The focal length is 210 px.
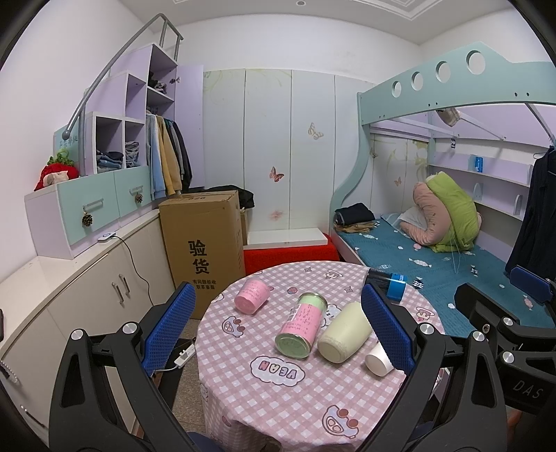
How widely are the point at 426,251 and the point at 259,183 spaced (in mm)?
1478

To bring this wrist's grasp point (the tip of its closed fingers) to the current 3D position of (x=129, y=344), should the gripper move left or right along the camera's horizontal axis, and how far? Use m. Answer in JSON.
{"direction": "left", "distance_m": 0.055}

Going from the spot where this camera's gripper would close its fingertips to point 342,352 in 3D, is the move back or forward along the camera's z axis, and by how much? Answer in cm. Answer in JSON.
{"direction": "forward", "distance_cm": 16.3}

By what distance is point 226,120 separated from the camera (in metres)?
1.64

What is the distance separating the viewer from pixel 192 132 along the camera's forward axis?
5.167 ft

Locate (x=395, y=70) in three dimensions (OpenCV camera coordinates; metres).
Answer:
(1.236, -1.623, 1.569)

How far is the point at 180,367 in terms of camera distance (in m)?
0.92

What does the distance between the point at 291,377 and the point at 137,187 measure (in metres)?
1.20

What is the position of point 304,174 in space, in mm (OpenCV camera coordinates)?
(232, -435, 1842)

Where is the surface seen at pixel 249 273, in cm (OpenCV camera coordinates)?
(-22.1, 38.2, 159.3)

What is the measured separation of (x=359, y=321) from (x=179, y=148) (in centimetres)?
160.5

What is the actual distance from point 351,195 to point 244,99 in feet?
4.27

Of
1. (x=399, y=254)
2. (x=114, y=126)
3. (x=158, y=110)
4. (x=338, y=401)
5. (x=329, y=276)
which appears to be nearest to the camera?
(x=338, y=401)

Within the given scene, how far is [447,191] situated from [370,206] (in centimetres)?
80.6

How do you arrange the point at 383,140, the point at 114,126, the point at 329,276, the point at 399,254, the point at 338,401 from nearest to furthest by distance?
the point at 338,401 → the point at 329,276 → the point at 114,126 → the point at 399,254 → the point at 383,140

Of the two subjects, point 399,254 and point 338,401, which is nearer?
point 338,401

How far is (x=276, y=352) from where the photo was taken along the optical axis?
355 mm

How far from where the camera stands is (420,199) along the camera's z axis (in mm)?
1490

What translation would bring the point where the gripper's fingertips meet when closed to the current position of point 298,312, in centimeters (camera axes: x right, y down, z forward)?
(3.8, 13.4, 24.9)

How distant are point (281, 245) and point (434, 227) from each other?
121.3 cm

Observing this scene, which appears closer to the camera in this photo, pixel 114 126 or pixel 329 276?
pixel 329 276

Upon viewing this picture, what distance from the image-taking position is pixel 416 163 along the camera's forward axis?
185.6 centimetres

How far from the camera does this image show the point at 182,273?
4.055 ft

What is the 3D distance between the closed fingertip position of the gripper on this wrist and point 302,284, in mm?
479

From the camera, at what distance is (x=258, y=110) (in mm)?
1640

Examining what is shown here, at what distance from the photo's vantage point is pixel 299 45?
4.829ft

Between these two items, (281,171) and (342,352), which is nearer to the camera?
(342,352)
